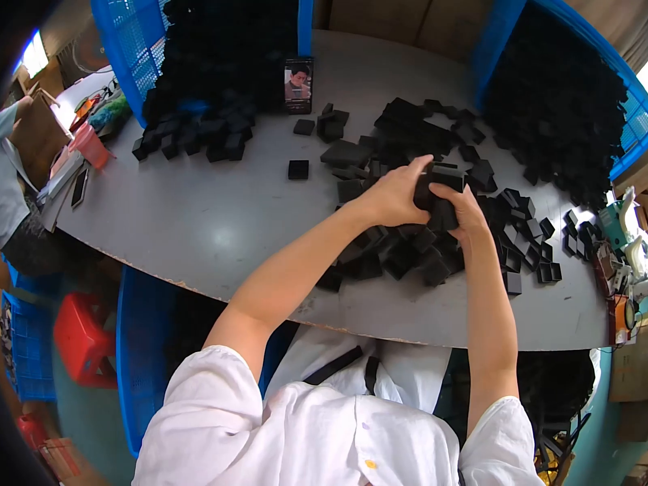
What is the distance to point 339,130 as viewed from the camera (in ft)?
1.89

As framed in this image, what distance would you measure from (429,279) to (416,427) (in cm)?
28.3

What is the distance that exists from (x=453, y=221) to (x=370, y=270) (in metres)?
0.18

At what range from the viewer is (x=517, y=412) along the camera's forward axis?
18.8cm

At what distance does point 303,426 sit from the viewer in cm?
20.0

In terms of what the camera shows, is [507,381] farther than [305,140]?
No

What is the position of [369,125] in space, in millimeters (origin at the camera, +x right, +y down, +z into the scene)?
(114, -315, 612)

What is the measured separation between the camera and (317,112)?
0.64 m

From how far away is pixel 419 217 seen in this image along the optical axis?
32.9 cm

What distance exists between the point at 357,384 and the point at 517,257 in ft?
1.56

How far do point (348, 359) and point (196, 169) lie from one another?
1.867 ft

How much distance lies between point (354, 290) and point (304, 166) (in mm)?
294

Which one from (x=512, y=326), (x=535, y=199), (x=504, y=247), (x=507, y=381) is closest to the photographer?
(x=507, y=381)

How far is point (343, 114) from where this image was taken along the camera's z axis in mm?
603

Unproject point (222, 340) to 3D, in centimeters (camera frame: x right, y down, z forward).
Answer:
(-12.6, 11.5, 26.9)

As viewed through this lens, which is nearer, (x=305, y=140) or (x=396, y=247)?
(x=396, y=247)

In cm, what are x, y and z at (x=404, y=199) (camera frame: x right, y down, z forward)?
(10.2, -5.7, 30.8)

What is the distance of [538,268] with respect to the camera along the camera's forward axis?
46.7 centimetres

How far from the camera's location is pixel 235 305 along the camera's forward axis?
291 millimetres

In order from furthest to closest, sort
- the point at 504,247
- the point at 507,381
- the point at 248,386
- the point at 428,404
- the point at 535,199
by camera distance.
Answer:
1. the point at 535,199
2. the point at 504,247
3. the point at 428,404
4. the point at 507,381
5. the point at 248,386

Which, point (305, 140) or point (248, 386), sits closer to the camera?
point (248, 386)

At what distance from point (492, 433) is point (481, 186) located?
559 millimetres

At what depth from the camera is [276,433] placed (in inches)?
6.74
